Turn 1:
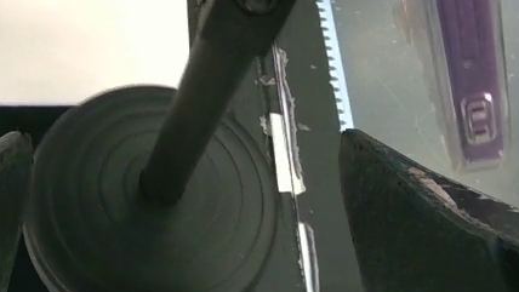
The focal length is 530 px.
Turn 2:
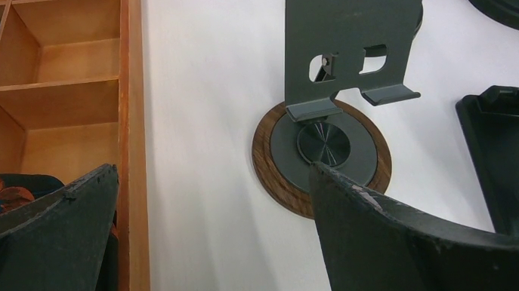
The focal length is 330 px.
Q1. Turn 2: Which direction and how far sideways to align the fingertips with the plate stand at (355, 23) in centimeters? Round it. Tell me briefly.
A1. Close to 7 centimetres to the right.

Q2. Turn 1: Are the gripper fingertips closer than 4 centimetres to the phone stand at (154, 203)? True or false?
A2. false

